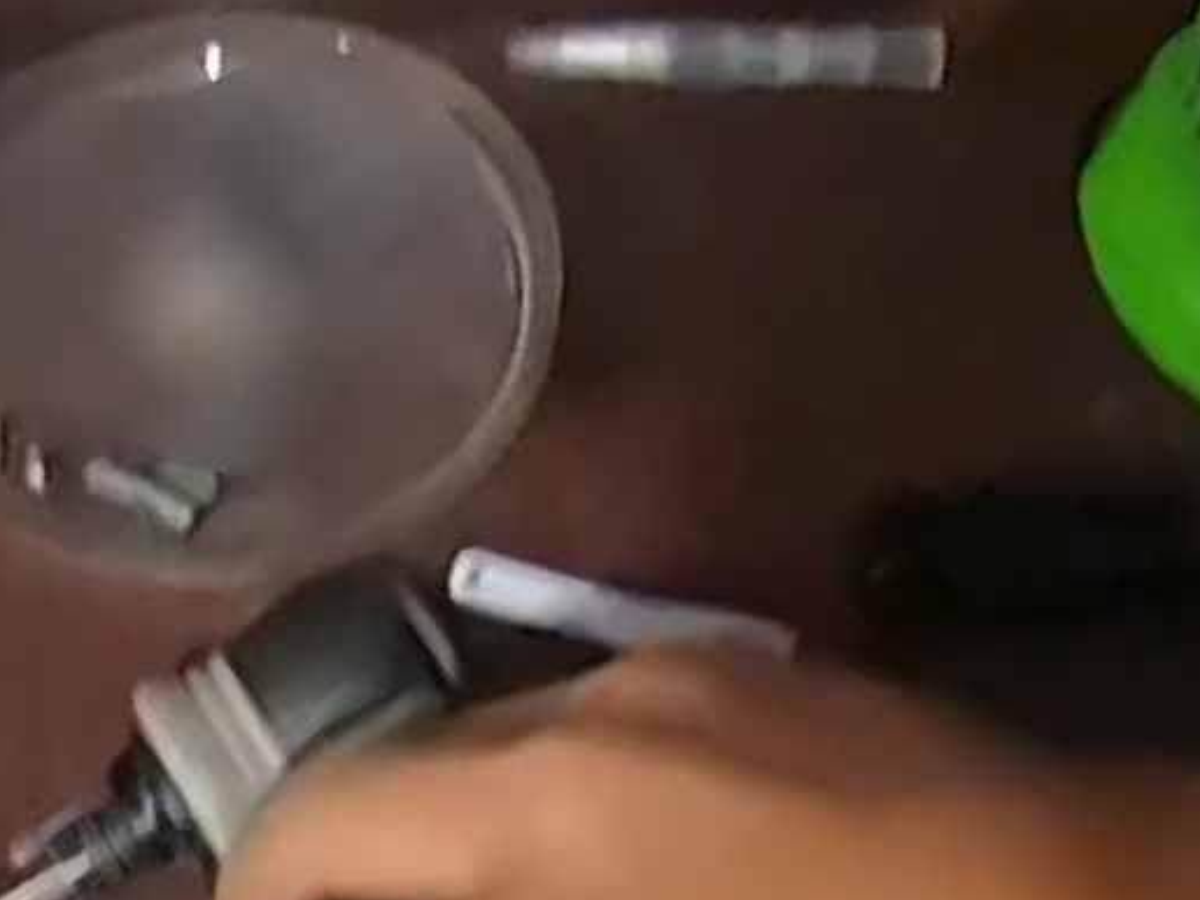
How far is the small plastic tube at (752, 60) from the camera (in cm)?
37.5
